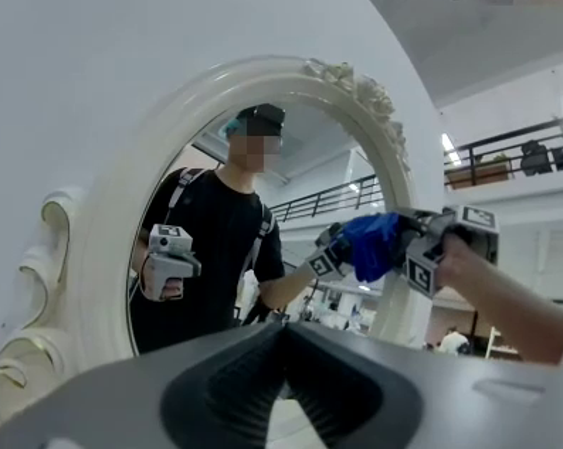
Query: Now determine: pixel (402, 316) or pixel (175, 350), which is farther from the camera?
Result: pixel (402, 316)
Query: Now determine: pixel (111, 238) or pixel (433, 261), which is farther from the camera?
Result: pixel (433, 261)
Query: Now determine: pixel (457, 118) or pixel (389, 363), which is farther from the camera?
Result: pixel (457, 118)
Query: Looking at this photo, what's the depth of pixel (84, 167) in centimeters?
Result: 15.3 cm
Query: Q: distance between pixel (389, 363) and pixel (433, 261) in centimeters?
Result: 25.2 cm
